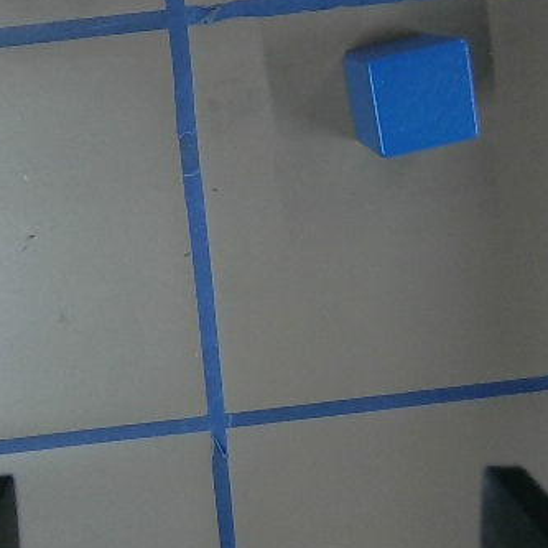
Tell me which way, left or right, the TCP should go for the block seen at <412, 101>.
right
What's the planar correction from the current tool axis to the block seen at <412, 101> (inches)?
right: 3.7 inches and up: 3.4 inches
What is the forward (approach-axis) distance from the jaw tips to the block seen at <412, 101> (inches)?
8.6 inches
